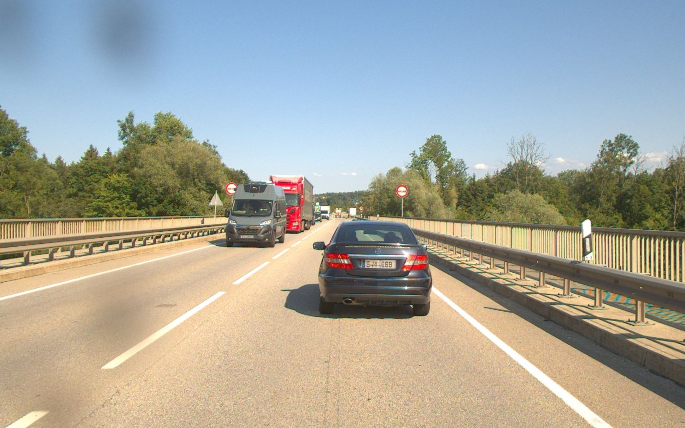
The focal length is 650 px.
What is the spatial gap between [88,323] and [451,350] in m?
4.93

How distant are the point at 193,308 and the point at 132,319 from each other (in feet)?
4.23

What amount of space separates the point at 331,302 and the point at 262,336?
108 centimetres

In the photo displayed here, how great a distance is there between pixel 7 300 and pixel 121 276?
13.7ft

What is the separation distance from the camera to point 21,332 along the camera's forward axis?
26.6ft

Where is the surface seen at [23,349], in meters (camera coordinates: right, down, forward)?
(-3.51, 1.42, 7.23)

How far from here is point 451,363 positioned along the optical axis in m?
6.71

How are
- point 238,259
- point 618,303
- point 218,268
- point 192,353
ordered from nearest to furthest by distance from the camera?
point 192,353
point 618,303
point 218,268
point 238,259

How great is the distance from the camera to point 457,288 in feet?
43.8

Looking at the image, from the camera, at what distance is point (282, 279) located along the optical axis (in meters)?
14.8

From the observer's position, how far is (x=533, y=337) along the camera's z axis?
8.11 meters

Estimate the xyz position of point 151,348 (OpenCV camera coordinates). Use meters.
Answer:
(-2.14, 1.44, 7.32)

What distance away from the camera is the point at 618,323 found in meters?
8.04

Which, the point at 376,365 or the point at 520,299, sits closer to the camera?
the point at 376,365

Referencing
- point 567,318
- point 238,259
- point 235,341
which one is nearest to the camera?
point 235,341

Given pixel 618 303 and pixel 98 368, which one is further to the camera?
pixel 618 303

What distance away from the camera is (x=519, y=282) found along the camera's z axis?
41.4 ft

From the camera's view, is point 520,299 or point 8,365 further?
point 520,299

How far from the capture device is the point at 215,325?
346 inches

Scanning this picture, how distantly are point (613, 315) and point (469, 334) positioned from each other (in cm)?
201

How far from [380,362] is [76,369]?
118 inches

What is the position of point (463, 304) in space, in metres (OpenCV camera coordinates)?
(2.05, 1.47, 10.94)

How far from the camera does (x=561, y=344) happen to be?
773 centimetres
